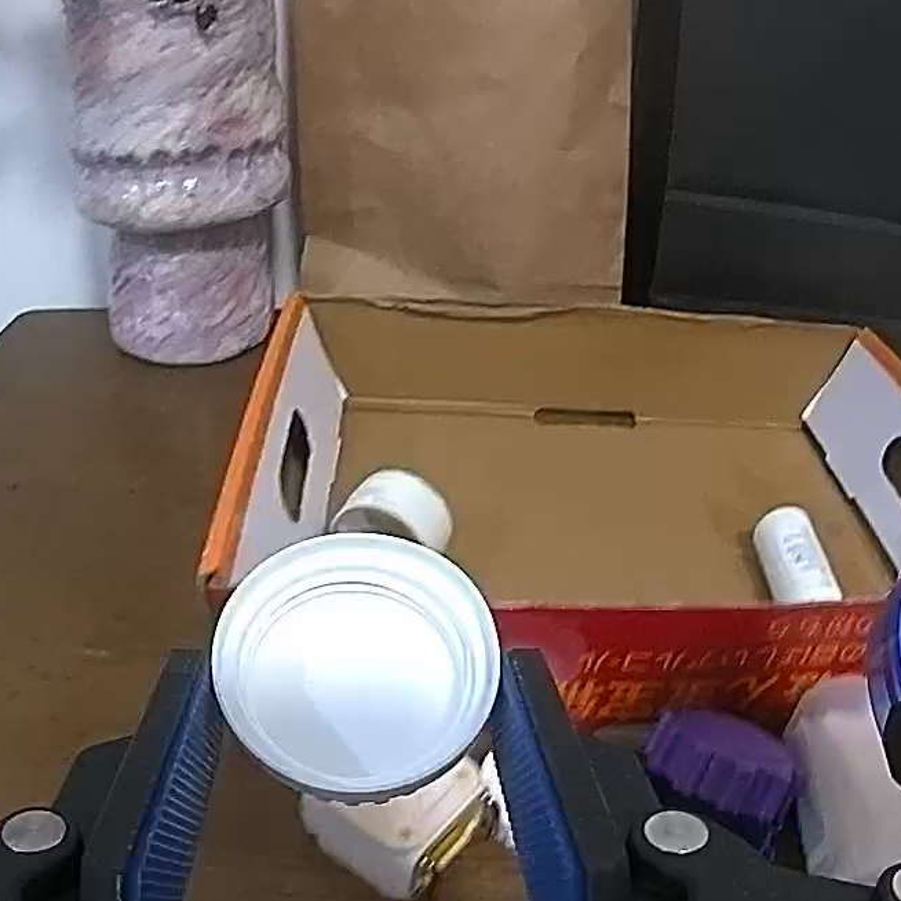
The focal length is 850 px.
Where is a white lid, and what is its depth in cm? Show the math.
Pixel: (354, 649)
Edge pixels: (211, 667), (499, 667)
Apparent size = 499 - 211 = 288 px
Actual size ~ 4.0 cm
Depth = focal length * actual size / apparent size = 850 * 4.0 / 288 = 11.8 cm
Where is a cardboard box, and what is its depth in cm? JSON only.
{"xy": [606, 456], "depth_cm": 43.0}
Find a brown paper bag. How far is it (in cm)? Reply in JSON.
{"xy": [462, 83], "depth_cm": 45.5}
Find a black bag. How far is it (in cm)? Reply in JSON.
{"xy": [852, 70], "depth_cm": 37.9}
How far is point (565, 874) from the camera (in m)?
0.07
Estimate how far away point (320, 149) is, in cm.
49.7
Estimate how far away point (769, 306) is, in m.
0.46
